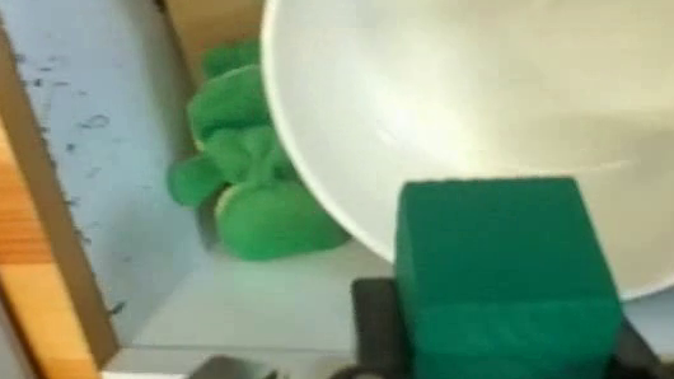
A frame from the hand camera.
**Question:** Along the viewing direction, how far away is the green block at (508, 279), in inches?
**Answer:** It's about 5.7 in away.

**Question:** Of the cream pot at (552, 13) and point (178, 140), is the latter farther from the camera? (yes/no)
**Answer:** Yes

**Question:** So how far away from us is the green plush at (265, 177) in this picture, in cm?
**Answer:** The green plush at (265, 177) sits about 29.1 cm away.

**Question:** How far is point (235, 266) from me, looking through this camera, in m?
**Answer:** Maybe 0.292 m.

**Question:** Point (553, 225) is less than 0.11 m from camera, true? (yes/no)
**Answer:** No

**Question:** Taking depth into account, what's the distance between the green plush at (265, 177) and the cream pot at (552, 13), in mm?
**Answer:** Approximately 98 mm.

